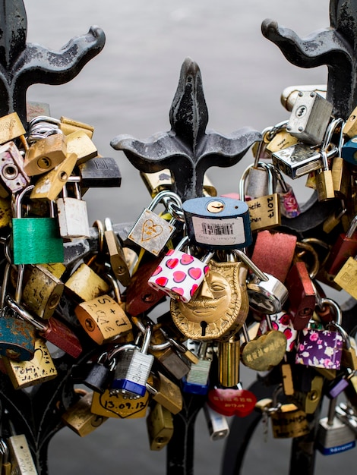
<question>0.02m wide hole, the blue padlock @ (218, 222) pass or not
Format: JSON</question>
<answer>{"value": false}</answer>
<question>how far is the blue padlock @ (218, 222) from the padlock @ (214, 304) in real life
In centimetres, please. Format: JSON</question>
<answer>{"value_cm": 6.8}</answer>
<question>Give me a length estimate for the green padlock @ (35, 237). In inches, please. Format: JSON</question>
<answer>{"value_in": 2.3}</answer>
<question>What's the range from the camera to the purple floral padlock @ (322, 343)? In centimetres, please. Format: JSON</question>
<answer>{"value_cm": 99.6}</answer>
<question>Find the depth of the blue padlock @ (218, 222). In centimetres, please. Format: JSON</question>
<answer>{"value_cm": 86.6}</answer>
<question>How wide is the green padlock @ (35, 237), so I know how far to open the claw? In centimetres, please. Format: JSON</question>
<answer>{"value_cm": 3.9}</answer>
